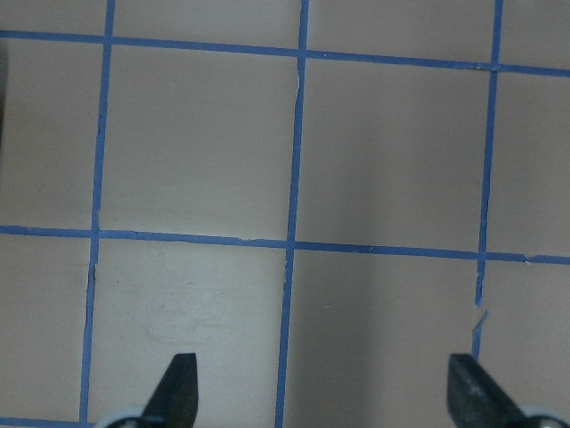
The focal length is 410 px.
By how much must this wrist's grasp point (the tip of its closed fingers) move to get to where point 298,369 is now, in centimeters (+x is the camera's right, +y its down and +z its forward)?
(0.2, 13.2, 34.9)

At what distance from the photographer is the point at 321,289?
1.675 ft

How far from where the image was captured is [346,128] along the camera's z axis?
1.680 ft

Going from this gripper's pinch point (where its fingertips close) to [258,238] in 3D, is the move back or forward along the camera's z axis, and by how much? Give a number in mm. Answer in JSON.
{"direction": "forward", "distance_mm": 349}

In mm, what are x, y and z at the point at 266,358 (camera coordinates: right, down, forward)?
(-25, 175, 508)

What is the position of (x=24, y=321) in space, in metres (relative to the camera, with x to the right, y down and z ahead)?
(-0.319, 0.128, 0.500)

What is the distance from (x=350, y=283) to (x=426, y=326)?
4.27 inches

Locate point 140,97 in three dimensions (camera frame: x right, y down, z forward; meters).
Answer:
(-0.180, -0.144, 0.505)

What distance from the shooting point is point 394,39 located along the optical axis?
514mm

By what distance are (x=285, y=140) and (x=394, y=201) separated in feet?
0.508

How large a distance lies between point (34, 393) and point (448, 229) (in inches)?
21.51

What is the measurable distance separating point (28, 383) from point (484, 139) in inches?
25.02

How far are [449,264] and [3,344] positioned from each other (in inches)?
21.87

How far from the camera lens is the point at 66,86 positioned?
0.503m

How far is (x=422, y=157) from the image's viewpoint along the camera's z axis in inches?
20.25

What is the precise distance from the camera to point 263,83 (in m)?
0.509

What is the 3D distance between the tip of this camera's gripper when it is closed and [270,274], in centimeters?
35.1

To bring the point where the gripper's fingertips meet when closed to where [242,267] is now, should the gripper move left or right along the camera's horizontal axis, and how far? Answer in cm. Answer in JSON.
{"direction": "left", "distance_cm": 6.7}

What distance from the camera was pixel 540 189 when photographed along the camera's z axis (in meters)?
0.518

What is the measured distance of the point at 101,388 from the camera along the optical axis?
50.3 cm

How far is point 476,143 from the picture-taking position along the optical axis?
0.516 meters

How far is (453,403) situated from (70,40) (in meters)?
0.559
